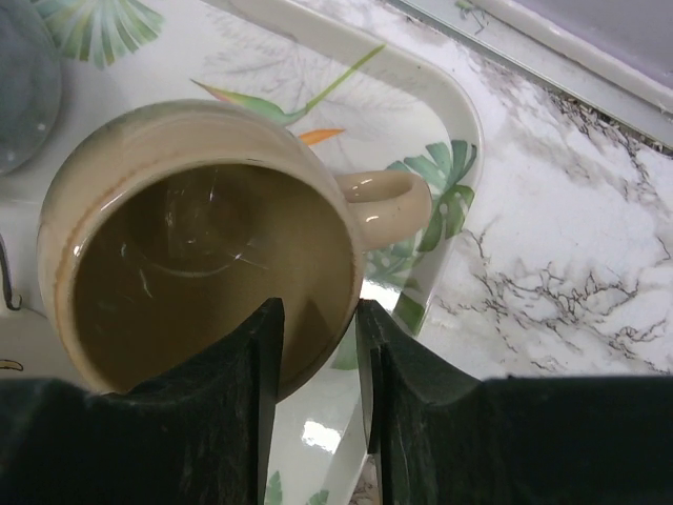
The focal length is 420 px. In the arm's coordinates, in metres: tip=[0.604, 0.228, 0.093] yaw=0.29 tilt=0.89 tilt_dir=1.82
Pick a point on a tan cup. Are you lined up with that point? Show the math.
Tan cup: at (190, 213)
Going straight down, the gripper lands at: (319, 305)
Gap right in the picture ≈ -0.053 m
Gap up in the picture ≈ 0.037 m
Picture right, in the arm's axes = (cos(yaw), sin(yaw)) = (cos(0.29), sin(0.29)) = (0.958, 0.286)
Picture up, in the arm's axes = (-sin(yaw), cos(yaw)) = (-0.286, 0.958)
Move = gap right · picture right + gap up · picture up = -0.053 · (0.958, 0.286) + 0.037 · (-0.286, 0.958) = (-0.061, 0.020) m
New position = tip + move = (0.604, 0.228) + (-0.061, 0.020) = (0.543, 0.248) m
Distance to move = √((-0.061)² + 0.020²) = 0.064 m
Lined up (within 0.02 m)? 0.064 ≥ 0.02, so no
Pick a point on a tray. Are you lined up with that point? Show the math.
Tray: at (370, 105)
Going straight down, the gripper lands at: (319, 305)
Gap right in the picture ≈ 0.028 m
Gap up in the picture ≈ 0.095 m
Picture right, in the arm's axes = (cos(yaw), sin(yaw)) = (cos(0.29), sin(0.29)) = (0.958, 0.286)
Picture up, in the arm's axes = (-sin(yaw), cos(yaw)) = (-0.286, 0.958)
Move = gap right · picture right + gap up · picture up = 0.028 · (0.958, 0.286) + 0.095 · (-0.286, 0.958) = (0.000, 0.099) m
New position = tip + move = (0.604, 0.228) + (0.000, 0.099) = (0.604, 0.327) m
Distance to move = √(0.000² + 0.099²) = 0.099 m
Lined up (within 0.02 m)? 0.099 ≥ 0.02, so no
